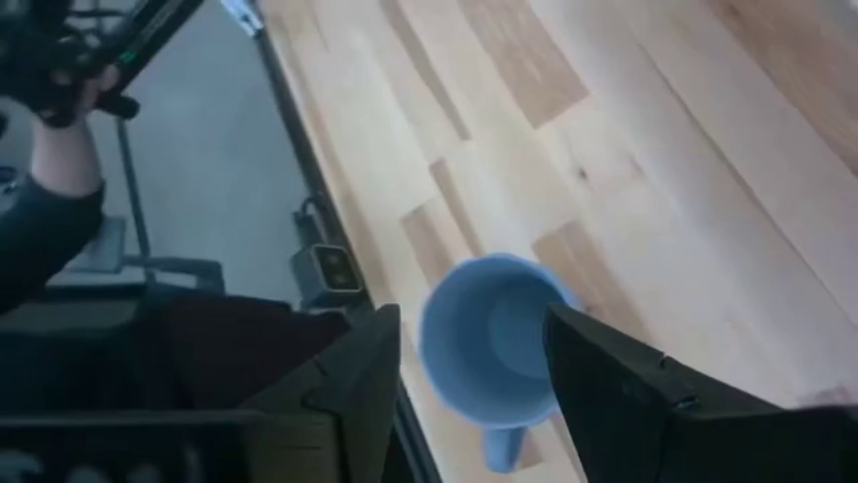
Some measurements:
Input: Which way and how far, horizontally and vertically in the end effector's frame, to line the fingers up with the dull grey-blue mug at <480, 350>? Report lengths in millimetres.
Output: You'd move 24 millimetres to the right and 117 millimetres down.
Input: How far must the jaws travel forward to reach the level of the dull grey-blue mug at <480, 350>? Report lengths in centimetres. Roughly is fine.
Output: That'd be 16 centimetres.
